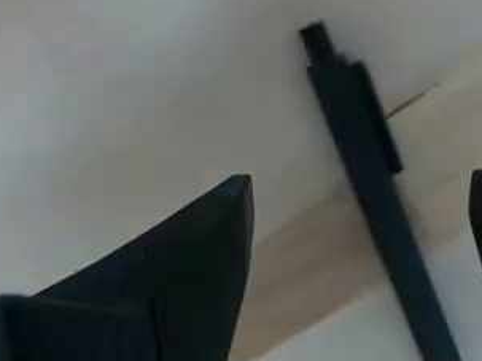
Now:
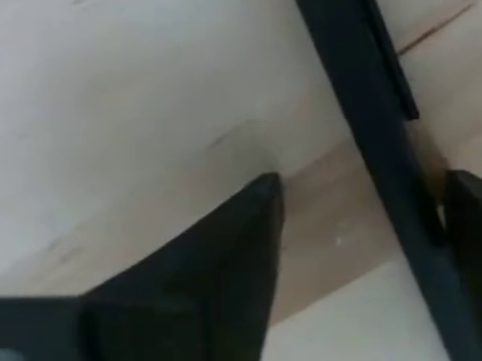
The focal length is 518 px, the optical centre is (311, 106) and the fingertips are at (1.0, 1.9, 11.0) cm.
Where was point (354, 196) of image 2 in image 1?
[347, 234]
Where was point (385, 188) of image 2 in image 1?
[372, 228]
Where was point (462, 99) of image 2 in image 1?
[432, 157]
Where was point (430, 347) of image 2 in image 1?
out of view
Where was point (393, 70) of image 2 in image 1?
[384, 133]
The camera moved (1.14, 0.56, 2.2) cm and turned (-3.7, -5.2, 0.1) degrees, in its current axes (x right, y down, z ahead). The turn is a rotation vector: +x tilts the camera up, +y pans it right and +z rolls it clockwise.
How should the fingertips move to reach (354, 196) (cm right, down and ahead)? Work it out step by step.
Match in image 1: (347, 234)
Lens distortion: small
With the camera's turn undone = (347, 234) rotated by (3.7, 5.2, -0.1) degrees = (394, 200)
Shift in x = 394 − 354 = 40 px
Pixels from centre = 394 − 311 = 83 px
Depth = (focal length × move right − pixels from centre × move ahead) / shift = (518 × 1.14 − 83 × 2.2) / 40 = (590.52 − 182.6) / 40 = 407.92 / 40 = 10.2 cm
Right of the camera = (x − centre x) × depth / focal length = (354 − 311) × 10.2 / 518 = 0.8 cm
Down from the camera = (y − centre y) × depth / focal length = (196 − 106) × 10.2 / 518 = 1.8 cm
Offset = (right, down, depth) − fingertips = (0.8, 1.8, 10.2) − (1.0, 1.9, 11.0) = (-0.2, -0.1, -0.8) cm
Would the fingertips close on that exact spot? yes
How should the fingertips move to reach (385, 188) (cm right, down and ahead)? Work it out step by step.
Match in image 1: (372, 228)
Lens distortion: small
With the camera's turn undone = (372, 228) rotated by (3.7, 5.2, -0.1) degrees = (419, 195)
Shift in x = 419 − 385 = 34 px
Pixels from centre = 419 − 311 = 108 px
Depth = (focal length × move right − pixels from centre × move ahead) / shift = (518 × 1.14 − 108 × 2.2) / 34 = (590.52 − 237.6) / 34 = 352.92 / 34 = 10.4 cm
Right of the camera = (x − centre x) × depth / focal length = (385 − 311) × 10.4 / 518 = 1.5 cm
Down from the camera = (y − centre y) × depth / focal length = (188 − 106) × 10.4 / 518 = 1.6 cm
Offset = (right, down, depth) − fingertips = (1.5, 1.6, 10.4) − (1.0, 1.9, 11.0) = (0.5, -0.3, -0.6) cm
Would the fingertips close on that exact spot? yes
